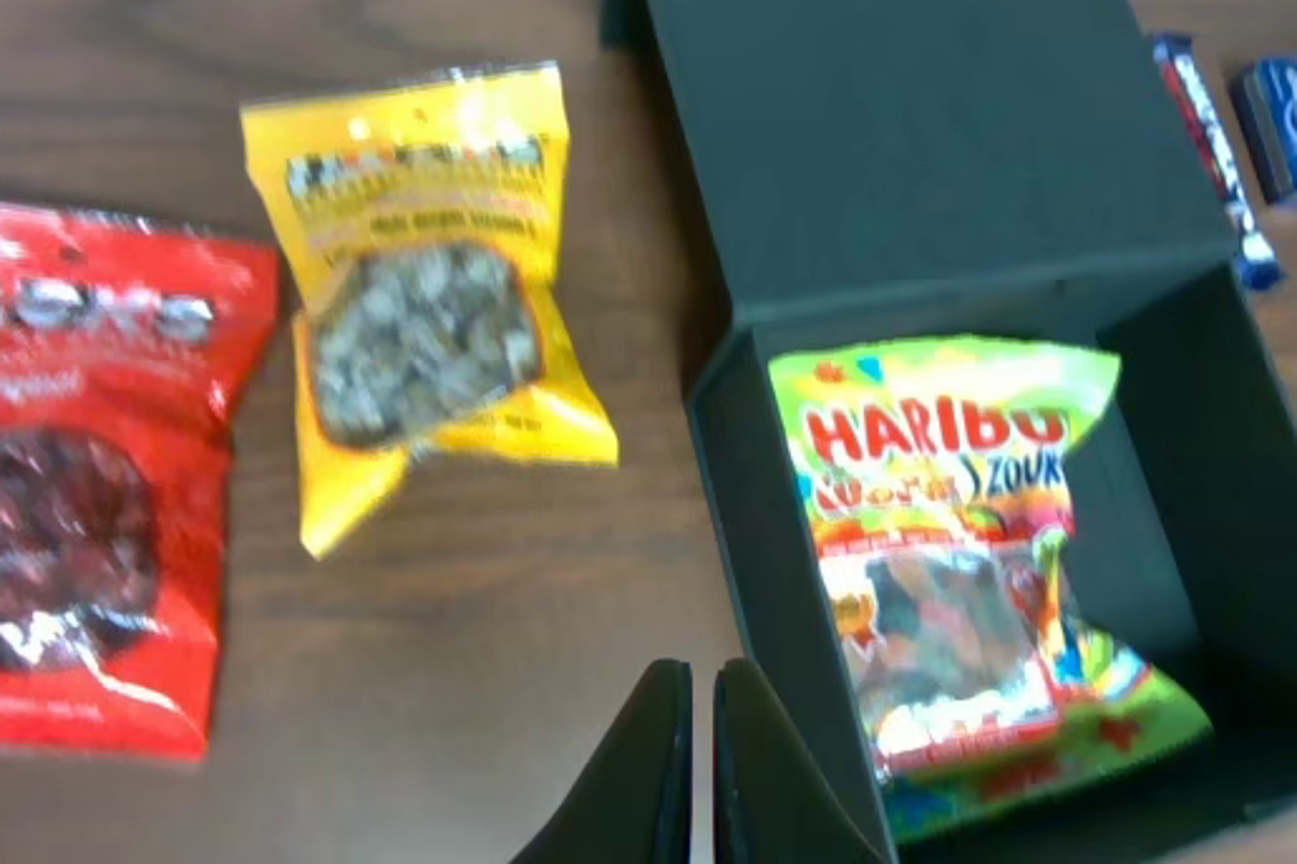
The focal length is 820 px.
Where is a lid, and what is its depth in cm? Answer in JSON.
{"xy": [935, 129], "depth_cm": 28.6}
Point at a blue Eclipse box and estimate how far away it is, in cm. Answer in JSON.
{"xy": [1278, 94], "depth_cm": 41.7}
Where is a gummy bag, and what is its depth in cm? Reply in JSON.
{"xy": [1013, 704], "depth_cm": 28.2}
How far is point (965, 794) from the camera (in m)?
0.283
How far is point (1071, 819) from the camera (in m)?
0.268
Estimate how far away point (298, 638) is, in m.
0.270
